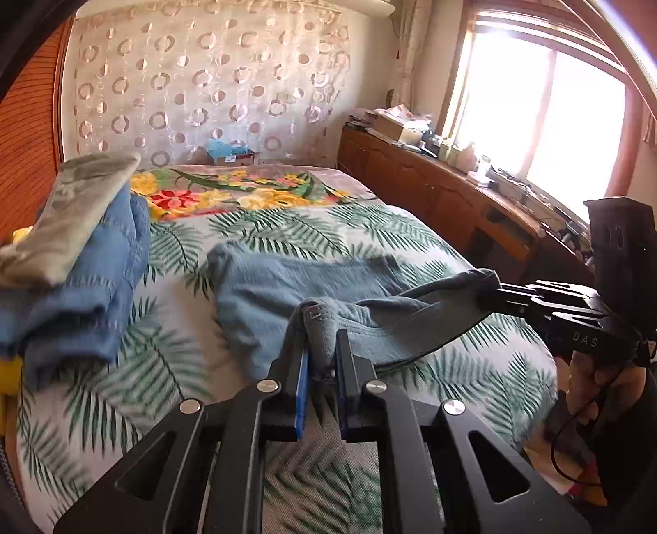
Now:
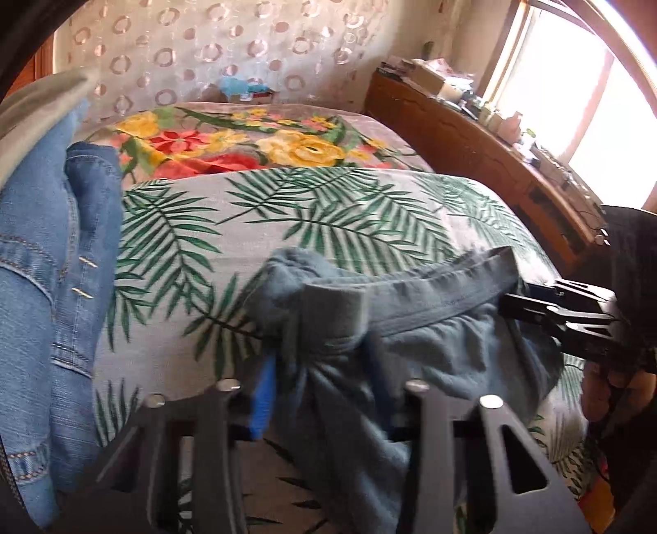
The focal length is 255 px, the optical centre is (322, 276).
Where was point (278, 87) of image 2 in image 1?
[258, 148]
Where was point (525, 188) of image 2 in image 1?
[481, 211]
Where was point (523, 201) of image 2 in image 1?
[482, 222]
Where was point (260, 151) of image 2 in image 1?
[240, 207]
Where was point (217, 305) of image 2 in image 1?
[198, 268]
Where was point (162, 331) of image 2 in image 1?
[172, 278]
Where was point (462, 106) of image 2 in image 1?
[422, 146]
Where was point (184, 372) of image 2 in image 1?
[180, 291]
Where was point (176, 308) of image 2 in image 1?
[179, 270]
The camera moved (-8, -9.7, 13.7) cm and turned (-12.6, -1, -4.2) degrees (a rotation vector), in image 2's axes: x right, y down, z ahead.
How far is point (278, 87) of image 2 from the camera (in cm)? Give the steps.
Same point in image 1: (258, 148)
Lens distortion: too large to triangulate
Depth ≈ 141.1 cm
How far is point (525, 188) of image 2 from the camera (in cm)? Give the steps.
Same point in image 1: (481, 211)
Lens distortion: too large to triangulate
Depth ≈ 89.5 cm
